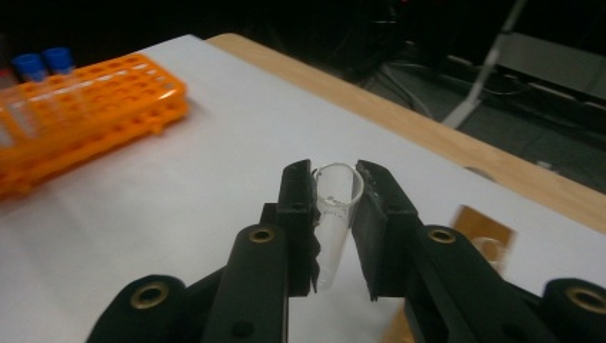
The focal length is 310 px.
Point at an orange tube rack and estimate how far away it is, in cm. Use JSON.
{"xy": [112, 107], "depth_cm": 33.9}
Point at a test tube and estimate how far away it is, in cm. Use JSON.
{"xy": [339, 182], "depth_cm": 9.6}
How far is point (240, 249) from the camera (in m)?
0.066
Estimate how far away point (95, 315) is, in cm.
22.9
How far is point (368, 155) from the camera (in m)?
0.372
